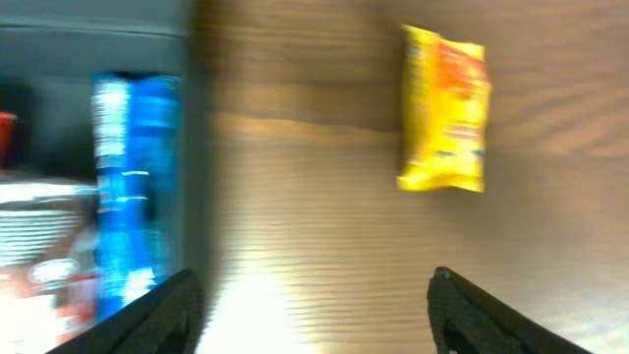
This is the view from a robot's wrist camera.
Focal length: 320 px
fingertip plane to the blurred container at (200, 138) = 6 inches
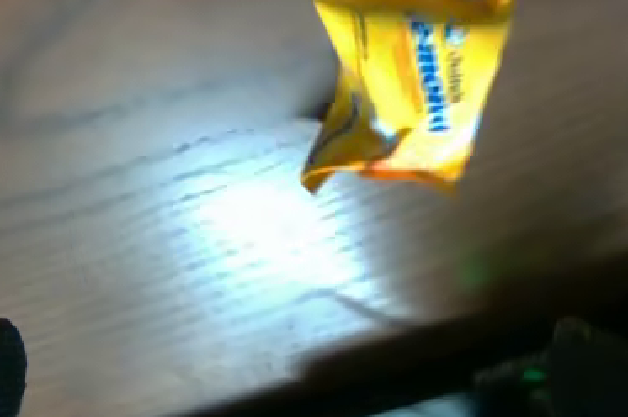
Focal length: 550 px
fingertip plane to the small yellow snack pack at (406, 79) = 3 inches
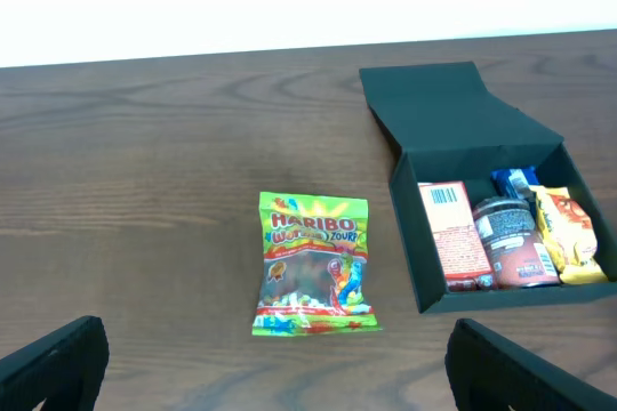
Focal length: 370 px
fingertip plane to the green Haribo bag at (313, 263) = 11 inches
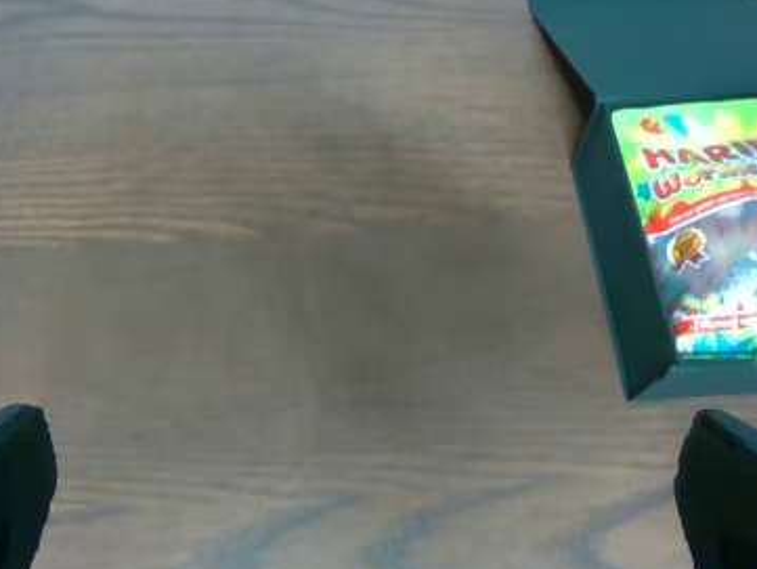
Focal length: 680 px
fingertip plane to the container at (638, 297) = 11 inches
